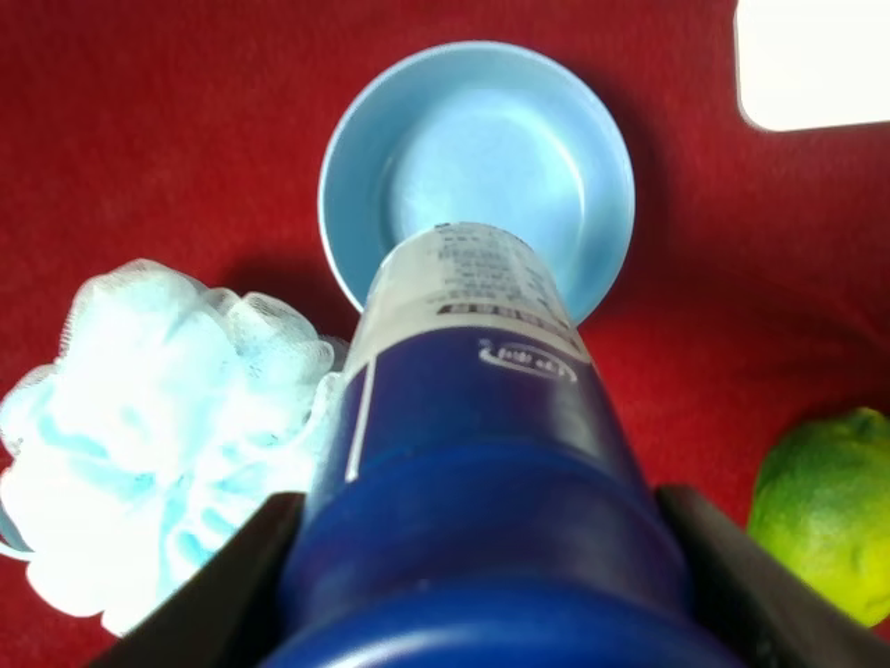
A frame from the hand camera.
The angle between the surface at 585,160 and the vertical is 17°.
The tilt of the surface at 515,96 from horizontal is 74°.
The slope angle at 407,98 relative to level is 77°.
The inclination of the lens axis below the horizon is 83°.
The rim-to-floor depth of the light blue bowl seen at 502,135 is 0.051 metres.
